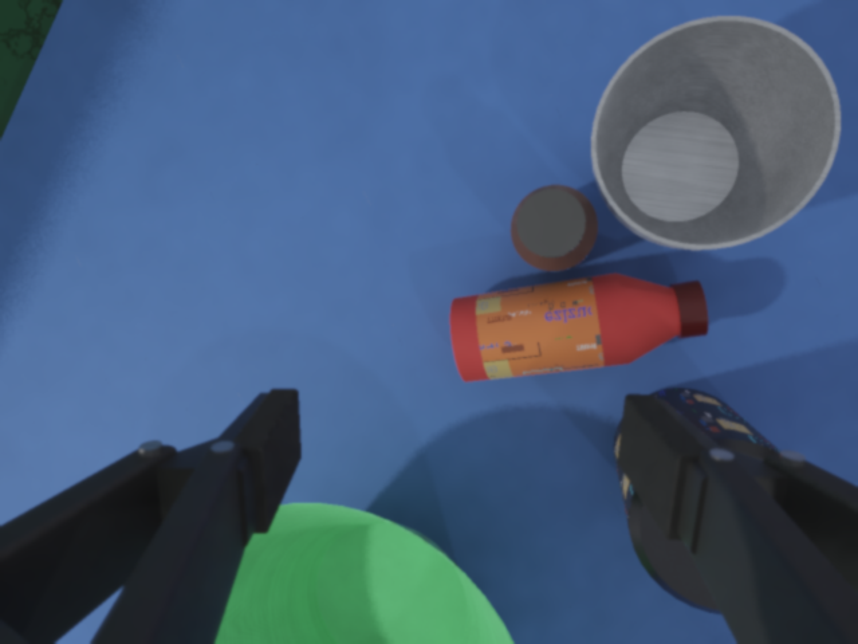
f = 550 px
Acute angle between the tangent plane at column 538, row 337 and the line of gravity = 85 degrees
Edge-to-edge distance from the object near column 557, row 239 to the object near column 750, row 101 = 0.2 in
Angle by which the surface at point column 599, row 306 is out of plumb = 67 degrees
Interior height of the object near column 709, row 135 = 2.9 in
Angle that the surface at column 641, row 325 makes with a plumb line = 63 degrees
